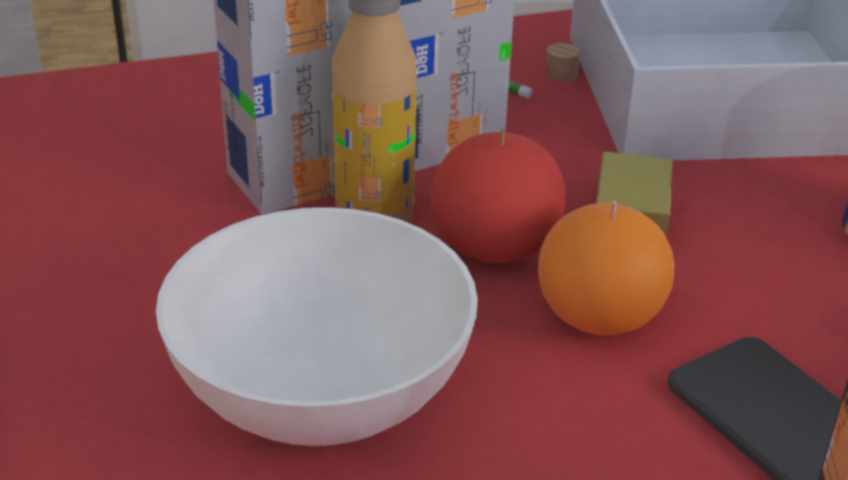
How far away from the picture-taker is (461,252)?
0.77 m

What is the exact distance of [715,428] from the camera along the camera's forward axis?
2.096 ft

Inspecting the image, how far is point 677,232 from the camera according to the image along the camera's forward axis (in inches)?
31.00

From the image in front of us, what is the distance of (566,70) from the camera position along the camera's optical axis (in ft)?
3.10

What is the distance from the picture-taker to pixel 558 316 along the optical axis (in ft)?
2.35

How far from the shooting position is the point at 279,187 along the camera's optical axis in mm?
788

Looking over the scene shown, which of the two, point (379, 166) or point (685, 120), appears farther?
point (685, 120)

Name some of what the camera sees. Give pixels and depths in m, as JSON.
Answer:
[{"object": "cylinder", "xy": [562, 62], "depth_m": 0.940}]

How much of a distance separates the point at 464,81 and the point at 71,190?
0.27 metres

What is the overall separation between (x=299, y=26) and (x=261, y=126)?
6.7 cm

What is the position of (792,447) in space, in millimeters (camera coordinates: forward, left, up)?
(621, -185, -104)

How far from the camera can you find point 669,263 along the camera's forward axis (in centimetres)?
67.6

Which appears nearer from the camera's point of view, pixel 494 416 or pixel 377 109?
pixel 494 416

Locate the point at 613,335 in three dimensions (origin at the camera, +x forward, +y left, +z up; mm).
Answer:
(702, -108, -54)

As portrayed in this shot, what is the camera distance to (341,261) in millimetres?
696

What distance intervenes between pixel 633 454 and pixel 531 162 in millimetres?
185

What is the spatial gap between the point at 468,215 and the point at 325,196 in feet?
0.44

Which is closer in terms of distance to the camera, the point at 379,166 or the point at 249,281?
the point at 249,281
